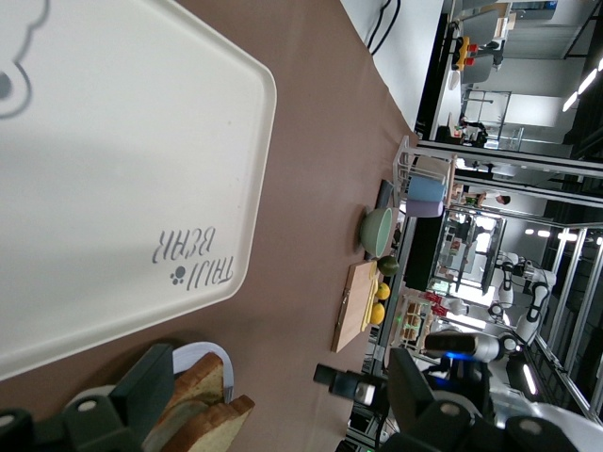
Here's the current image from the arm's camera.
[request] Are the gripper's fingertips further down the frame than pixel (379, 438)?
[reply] No.
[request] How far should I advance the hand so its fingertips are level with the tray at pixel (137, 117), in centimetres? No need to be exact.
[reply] Along where the gripper points, the separation between its tips and the tray at pixel (137, 117) is 13 cm.
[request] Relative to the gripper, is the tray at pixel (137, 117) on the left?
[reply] Yes.
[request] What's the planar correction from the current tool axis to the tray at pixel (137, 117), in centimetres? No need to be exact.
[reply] In the tool frame, pointing the fingers straight at the tray at pixel (137, 117) calls for a shift of 12 cm left and 14 cm up.
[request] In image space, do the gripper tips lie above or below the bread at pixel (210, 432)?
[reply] The gripper tips appear above the bread at pixel (210, 432) in the photo.
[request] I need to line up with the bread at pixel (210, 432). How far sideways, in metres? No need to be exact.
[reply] Lining my fingers up with the bread at pixel (210, 432) takes a sideways move of 0.07 m left.
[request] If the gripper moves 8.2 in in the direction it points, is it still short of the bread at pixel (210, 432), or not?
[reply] No.
